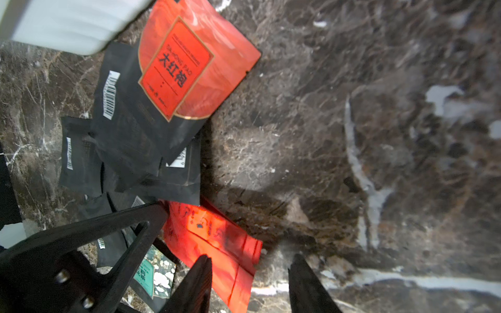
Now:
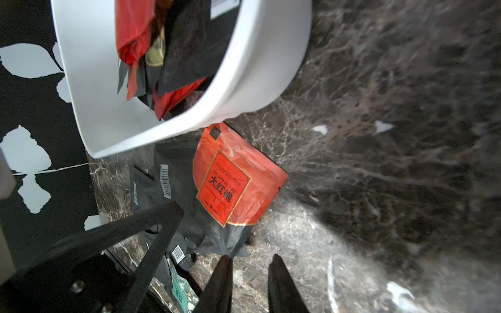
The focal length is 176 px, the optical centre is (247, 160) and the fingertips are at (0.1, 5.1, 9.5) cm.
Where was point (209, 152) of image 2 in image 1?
[165, 21]
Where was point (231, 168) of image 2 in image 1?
[190, 42]
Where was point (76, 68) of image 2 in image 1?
out of view
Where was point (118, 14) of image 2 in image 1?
out of view
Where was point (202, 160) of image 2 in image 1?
[154, 31]
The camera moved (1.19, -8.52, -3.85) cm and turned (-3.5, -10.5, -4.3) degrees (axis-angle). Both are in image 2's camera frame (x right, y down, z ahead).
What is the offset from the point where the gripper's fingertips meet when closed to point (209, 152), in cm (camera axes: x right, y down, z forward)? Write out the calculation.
Match in image 1: (165, 21)
Lens distortion: small
With the camera's turn undone = (165, 21) rotated by (3.5, 10.5, 4.3) degrees = (209, 7)
Shift in y = 7 − 152 = -145 px
Pixels from centre = 7 − 160 = -153 px
Depth = (focal length × move down − pixels from centre × move ahead) / shift = (176 × (-8.52) − (-153) × (-3.85)) / (-145) = (-1499.52 − 589.05) / (-145) = -2088.57 / (-145) = 14.4 cm
Right of the camera = (x − centre x) × depth / focal length = (209 − 247) × 14.4 / 176 = -3.1 cm
Down from the camera = (y − centre y) × depth / focal length = (152 − 160) × 14.4 / 176 = -0.7 cm
Offset = (right, down, depth) − fingertips = (-3.1, -0.7, 14.4) − (0.1, 5.1, 9.5) = (-3.2, -5.8, 4.9) cm
Between the fingers? no
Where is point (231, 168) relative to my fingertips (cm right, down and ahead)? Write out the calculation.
Match in image 1: (190, 42)
Lens distortion: small
With the camera's turn undone = (190, 42) rotated by (3.5, 10.5, 4.3) degrees = (232, 28)
Shift in y = 28 − 168 = -140 px
Pixels from centre = 28 − 160 = -132 px
Depth = (focal length × move down − pixels from centre × move ahead) / shift = (176 × (-8.52) − (-132) × (-3.85)) / (-140) = (-1499.52 − 508.2) / (-140) = -2007.72 / (-140) = 14.3 cm
Right of the camera = (x − centre x) × depth / focal length = (231 − 247) × 14.3 / 176 = -1.3 cm
Down from the camera = (y − centre y) × depth / focal length = (168 − 160) × 14.3 / 176 = 0.7 cm
Offset = (right, down, depth) − fingertips = (-1.3, 0.7, 14.3) − (0.1, 5.1, 9.5) = (-1.4, -4.4, 4.8) cm
Between the fingers? no
